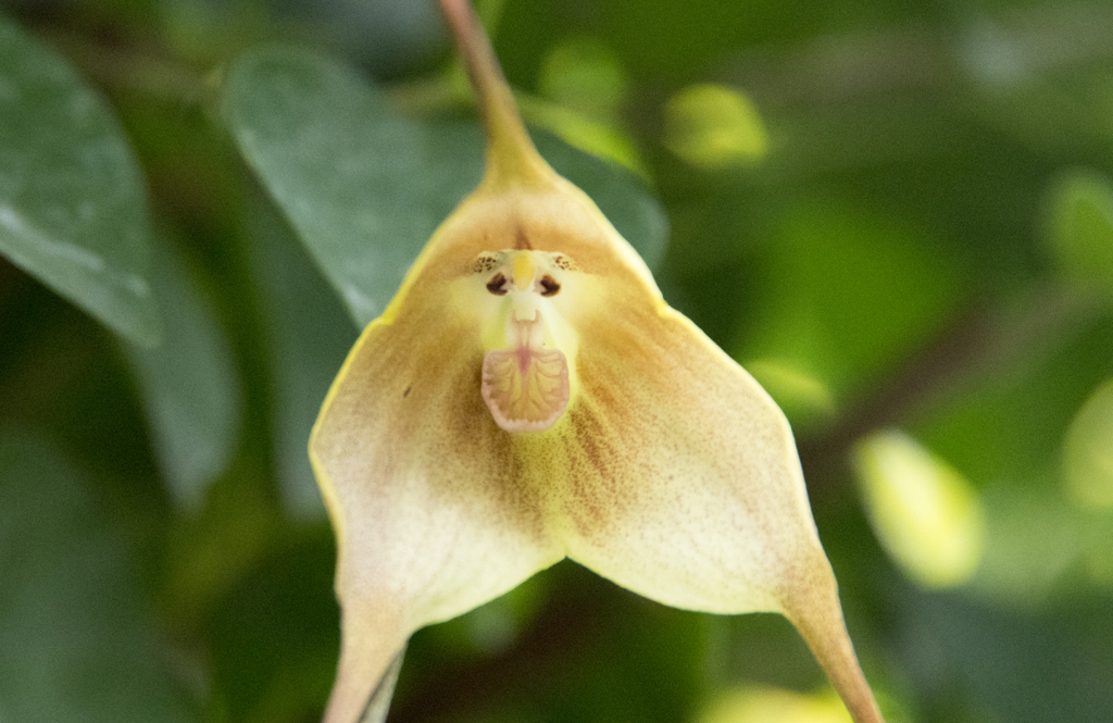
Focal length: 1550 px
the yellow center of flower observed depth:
12.4 centimetres.
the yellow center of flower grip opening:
0.7 centimetres.
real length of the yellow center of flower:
1.4 centimetres.
